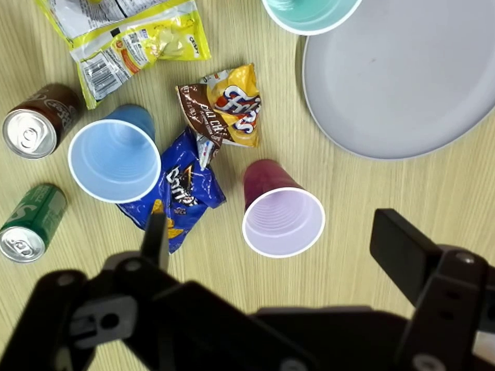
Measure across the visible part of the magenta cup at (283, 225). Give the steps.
True size ~ 10.7 cm
Edge pixels: (283, 257), (284, 170)
Size in the image = sqrt((284 - 283)**2 + (257 - 170)**2) = 87 px
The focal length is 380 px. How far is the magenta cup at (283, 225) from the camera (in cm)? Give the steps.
Distance = focal length * true size / size in the image = 380 * 10.7 / 87 = 46.7 cm
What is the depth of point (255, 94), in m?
0.460
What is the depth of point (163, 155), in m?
0.470
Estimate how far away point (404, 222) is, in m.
0.142
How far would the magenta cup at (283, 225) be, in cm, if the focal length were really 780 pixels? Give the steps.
Distance = focal length * true size / size in the image = 780 * 10.7 / 87 = 95.9 cm
